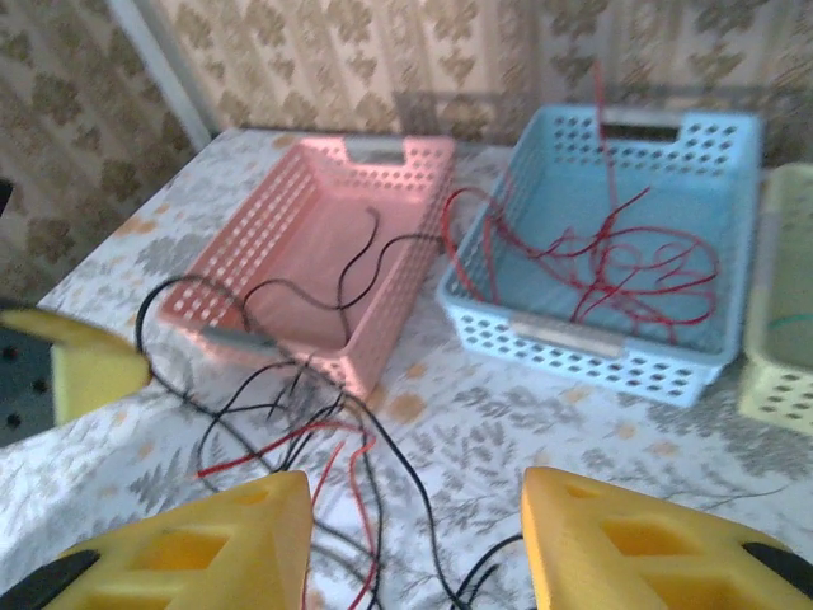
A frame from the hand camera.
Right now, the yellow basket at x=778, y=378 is 13 inches from the gripper tips.
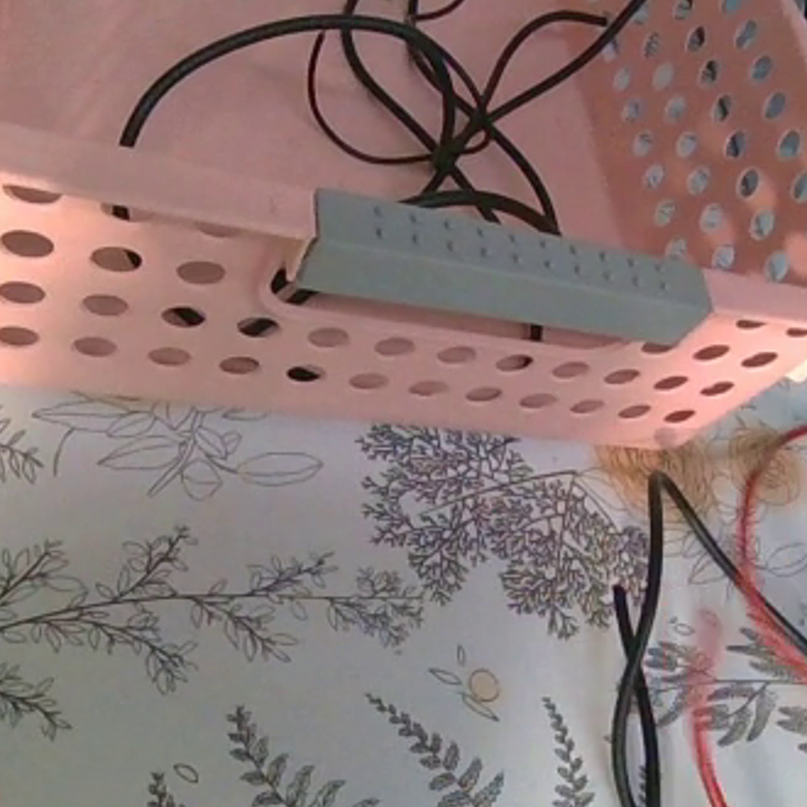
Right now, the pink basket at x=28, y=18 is 9 inches from the gripper tips.
